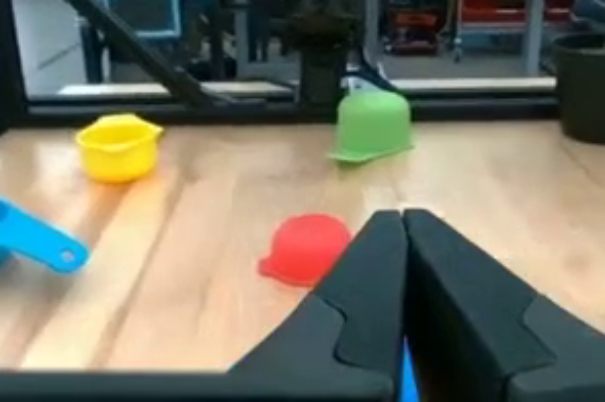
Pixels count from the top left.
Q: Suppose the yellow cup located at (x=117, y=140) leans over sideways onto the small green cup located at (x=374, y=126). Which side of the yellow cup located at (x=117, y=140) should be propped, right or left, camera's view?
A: Right
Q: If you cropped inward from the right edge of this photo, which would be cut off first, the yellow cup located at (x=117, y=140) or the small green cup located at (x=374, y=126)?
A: The small green cup
